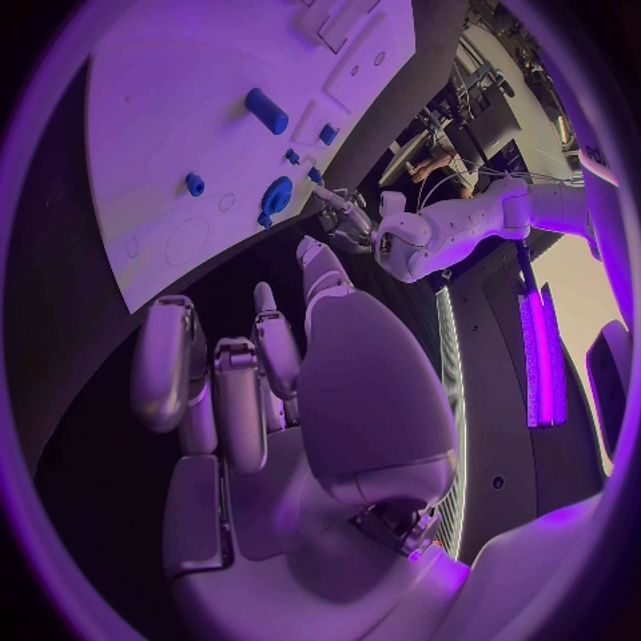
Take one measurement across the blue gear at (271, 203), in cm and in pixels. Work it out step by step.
Physical span ≈ 7.4 cm
Edges: (259, 221), (289, 180)
Apparent span = √((289 − 259)² + (221 − 180)²) = 51 px
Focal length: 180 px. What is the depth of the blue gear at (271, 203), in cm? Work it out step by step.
Depth = focal length × physical span ÷ apparent span = 180 × 7.4 ÷ 51 = 26.1 cm
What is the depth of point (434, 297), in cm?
234.7
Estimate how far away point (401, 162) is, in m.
1.276
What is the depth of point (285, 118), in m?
0.099
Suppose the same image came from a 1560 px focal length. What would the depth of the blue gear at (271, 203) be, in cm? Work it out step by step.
Depth = focal length × physical span ÷ apparent span = 1560 × 7.4 ÷ 51 = 226.4 cm
